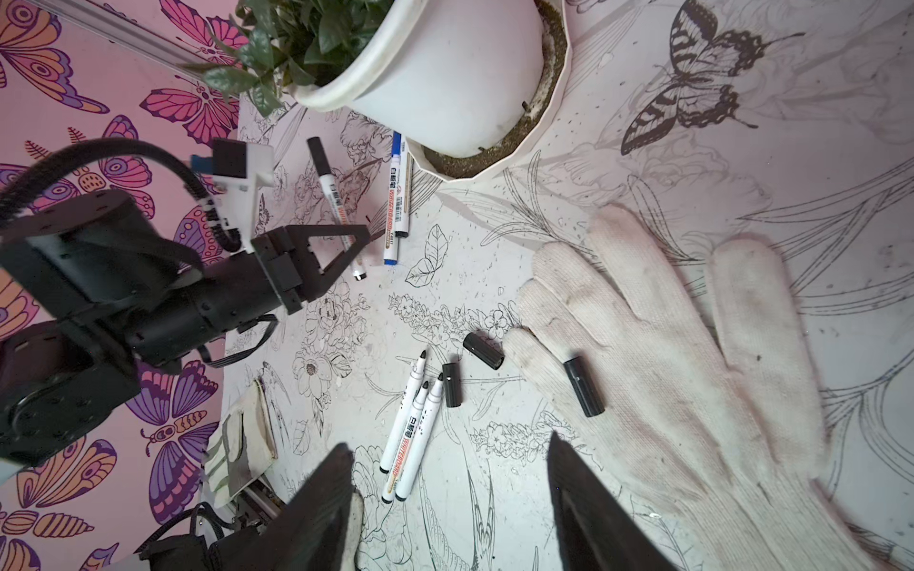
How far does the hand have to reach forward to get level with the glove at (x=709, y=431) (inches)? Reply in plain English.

The axial distance from the jaws to the glove at (x=709, y=431) is 2.3 in.

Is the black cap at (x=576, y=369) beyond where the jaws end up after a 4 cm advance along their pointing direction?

Yes.

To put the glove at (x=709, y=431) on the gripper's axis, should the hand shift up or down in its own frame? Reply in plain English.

In the gripper's frame, the vertical direction toward the glove at (x=709, y=431) is down.

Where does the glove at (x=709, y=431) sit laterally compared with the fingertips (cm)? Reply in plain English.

The left-right offset of the glove at (x=709, y=431) with respect to the end effector is 14.5 cm to the right.

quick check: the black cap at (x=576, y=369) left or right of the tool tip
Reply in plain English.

To grasp the black cap at (x=576, y=369), the jaws have to slide right.

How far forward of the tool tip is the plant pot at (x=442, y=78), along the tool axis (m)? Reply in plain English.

Ignoring sideways offset, the plant pot at (x=442, y=78) is ahead of the fingertips along the gripper's axis by 0.162 m.

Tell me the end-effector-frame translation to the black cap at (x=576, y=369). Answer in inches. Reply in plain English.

The TCP reaches the black cap at (x=576, y=369) after a tool-frame translation of 3.4 in to the right, 2.2 in down and 3.9 in forward.

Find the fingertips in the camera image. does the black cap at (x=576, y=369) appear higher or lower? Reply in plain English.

The black cap at (x=576, y=369) is higher in the camera image.

